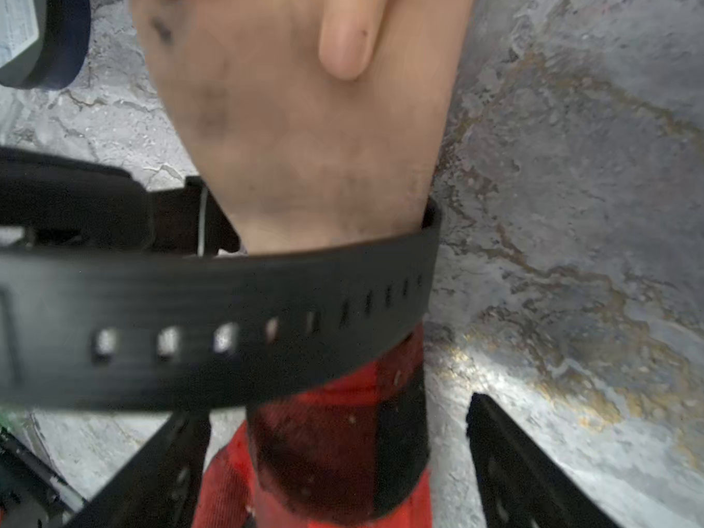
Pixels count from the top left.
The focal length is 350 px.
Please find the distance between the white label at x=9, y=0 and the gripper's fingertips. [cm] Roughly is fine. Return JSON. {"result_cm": 27}
